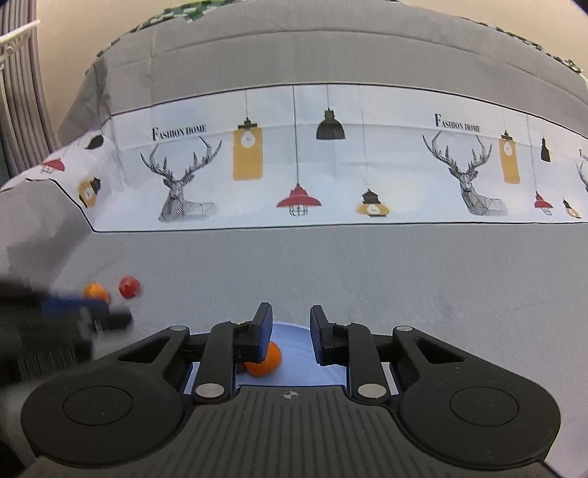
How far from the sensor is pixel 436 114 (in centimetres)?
49.4

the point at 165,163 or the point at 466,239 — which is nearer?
the point at 466,239

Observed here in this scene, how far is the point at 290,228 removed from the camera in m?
0.47

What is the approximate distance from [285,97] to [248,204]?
23.6cm

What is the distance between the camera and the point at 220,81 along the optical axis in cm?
49.6

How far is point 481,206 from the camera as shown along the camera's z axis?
0.48 m

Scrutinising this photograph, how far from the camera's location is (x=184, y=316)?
32.6 centimetres

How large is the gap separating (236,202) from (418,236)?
34.2 cm

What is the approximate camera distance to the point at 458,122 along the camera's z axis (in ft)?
1.62

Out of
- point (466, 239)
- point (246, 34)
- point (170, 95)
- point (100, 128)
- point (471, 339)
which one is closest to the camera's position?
point (471, 339)

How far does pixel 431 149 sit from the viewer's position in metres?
0.51

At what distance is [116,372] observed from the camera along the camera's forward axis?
5.5 centimetres

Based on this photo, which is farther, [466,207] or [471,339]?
[466,207]

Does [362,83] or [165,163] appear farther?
[165,163]

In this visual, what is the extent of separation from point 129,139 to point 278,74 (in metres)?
0.37

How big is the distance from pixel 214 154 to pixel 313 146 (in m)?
0.21

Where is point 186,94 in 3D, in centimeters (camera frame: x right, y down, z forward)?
(-23.0, -33.2, 50.3)

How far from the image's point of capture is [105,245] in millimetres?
444

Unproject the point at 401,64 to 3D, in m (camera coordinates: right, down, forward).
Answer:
(0.236, -0.396, 0.466)

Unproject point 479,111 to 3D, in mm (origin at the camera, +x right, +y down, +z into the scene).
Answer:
(444, -321, 481)

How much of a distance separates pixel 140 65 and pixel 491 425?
743 millimetres

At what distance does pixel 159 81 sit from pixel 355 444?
2.235 ft

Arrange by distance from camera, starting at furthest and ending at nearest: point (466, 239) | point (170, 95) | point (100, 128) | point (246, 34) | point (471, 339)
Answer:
point (100, 128) > point (170, 95) > point (246, 34) > point (466, 239) > point (471, 339)
